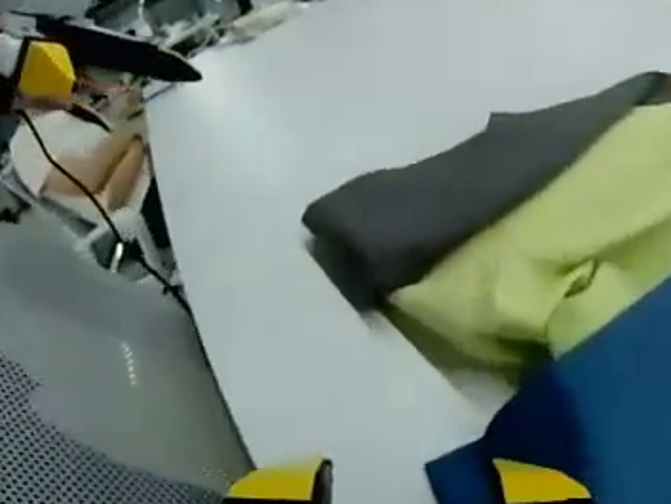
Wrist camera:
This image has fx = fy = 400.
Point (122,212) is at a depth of nine hundred eighty-nine millimetres.
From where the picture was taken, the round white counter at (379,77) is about four hundred ninety millimetres away.
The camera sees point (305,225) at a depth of two hundred seventy-one millimetres.
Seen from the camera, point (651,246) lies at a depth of one hundred sixty millimetres.
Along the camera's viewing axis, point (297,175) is three hundred sixty-two millimetres out.
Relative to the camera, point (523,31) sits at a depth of five hundred two millimetres.
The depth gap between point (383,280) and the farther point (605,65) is one hundred fifty-three millimetres.
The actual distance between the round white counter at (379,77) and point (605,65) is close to two hundred eighty-five millimetres.
